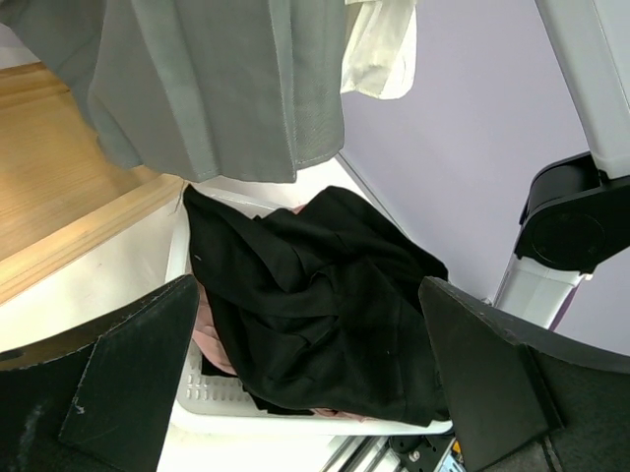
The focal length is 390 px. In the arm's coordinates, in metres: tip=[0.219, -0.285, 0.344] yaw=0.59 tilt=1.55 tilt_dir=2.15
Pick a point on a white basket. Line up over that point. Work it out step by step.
White basket: at (213, 405)
Spot straight below the gripper: (151, 443)
Offset right in the picture ~ 0.053 m
Offset up in the picture ~ 0.041 m
Picture right, in the arm's axes = (cos(yaw), sin(yaw)) = (cos(0.59), sin(0.59)) = (0.831, 0.556)
Picture up, in the arm's axes = (-sin(yaw), cos(yaw)) = (-0.556, 0.831)
Move = offset right * picture right + offset up * picture up = 0.053 * (0.831, 0.556) + 0.041 * (-0.556, 0.831) = (0.021, 0.064) m
Target = tip + move = (0.219, -0.285) + (0.021, 0.064) = (0.240, -0.221) m
Distance to move = sqrt(0.021**2 + 0.064**2) = 0.067 m
Lined up before the move (within 0.02 m)? 0.067 >= 0.02, so no
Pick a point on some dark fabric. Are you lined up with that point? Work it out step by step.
Dark fabric: at (311, 289)
Spot straight below the gripper: (151, 443)
Offset right in the picture ~ 0.105 m
Offset up in the picture ~ 0.137 m
Picture right, in the arm's axes = (cos(yaw), sin(yaw)) = (cos(0.59), sin(0.59)) = (0.831, 0.556)
Picture up, in the arm's axes = (-sin(yaw), cos(yaw)) = (-0.556, 0.831)
Move = offset right * picture right + offset up * picture up = 0.105 * (0.831, 0.556) + 0.137 * (-0.556, 0.831) = (0.011, 0.172) m
Target = tip + move = (0.219, -0.285) + (0.011, 0.172) = (0.230, -0.113) m
Distance to move = sqrt(0.011**2 + 0.172**2) = 0.172 m
Lined up (within 0.02 m)? 0.172 >= 0.02, so no
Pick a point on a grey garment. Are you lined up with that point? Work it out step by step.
Grey garment: at (200, 90)
Spot straight below the gripper: (151, 443)
Offset right in the picture ~ -0.063 m (as if seen from straight overhead; perspective puts the point's pixel right of the landing spot)
Offset up in the picture ~ 0.160 m
Picture right, in the arm's axes = (cos(yaw), sin(yaw)) = (cos(0.59), sin(0.59)) = (0.831, 0.556)
Picture up, in the arm's axes = (-sin(yaw), cos(yaw)) = (-0.556, 0.831)
Move = offset right * picture right + offset up * picture up = -0.063 * (0.831, 0.556) + 0.160 * (-0.556, 0.831) = (-0.141, 0.098) m
Target = tip + move = (0.219, -0.285) + (-0.141, 0.098) = (0.078, -0.187) m
Distance to move = sqrt((-0.141)**2 + 0.098**2) = 0.172 m
Lined up (within 0.02 m)? 0.172 >= 0.02, so no
